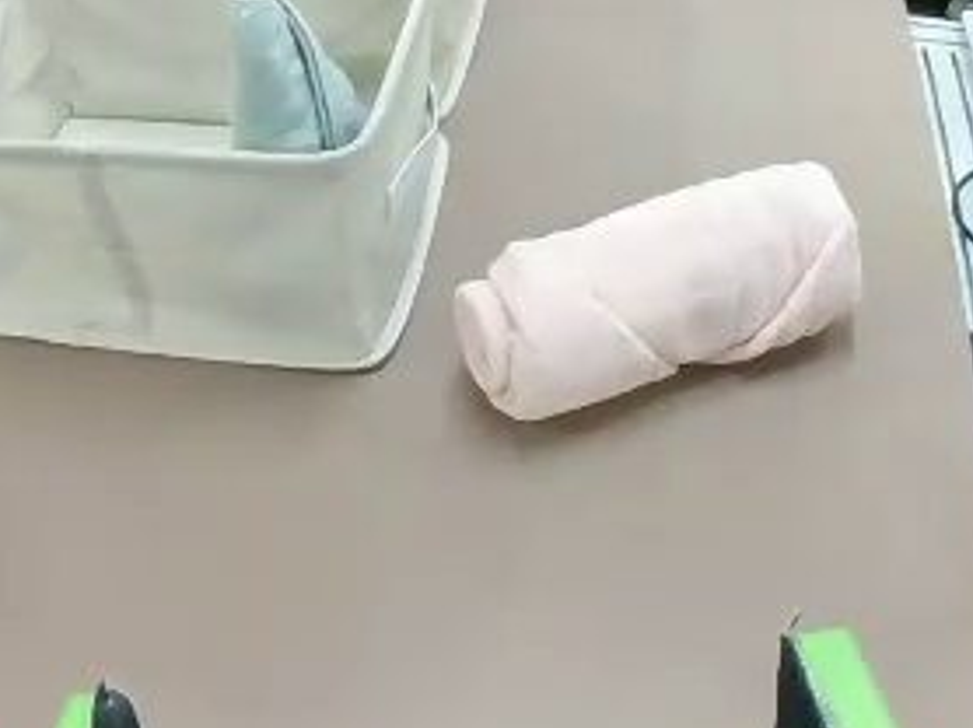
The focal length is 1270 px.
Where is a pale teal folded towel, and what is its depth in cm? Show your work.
Position in the image: (285, 75)
Edges: (299, 12), (299, 152)
Apparent size = 152 - 12 = 140 px
Real size: about 6.7 cm
Depth = focal length * real size / apparent size = 1270 * 6.7 / 140 = 60.8 cm
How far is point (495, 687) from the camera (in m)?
0.54
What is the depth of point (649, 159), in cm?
78.4
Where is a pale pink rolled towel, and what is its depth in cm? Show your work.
Position in the image: (666, 288)
Edges: (635, 205), (682, 367)
Apparent size = sqrt((682 - 635)^2 + (367 - 205)^2) = 169 px
Real size: about 8.4 cm
Depth = focal length * real size / apparent size = 1270 * 8.4 / 169 = 63.1 cm
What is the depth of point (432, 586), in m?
0.58
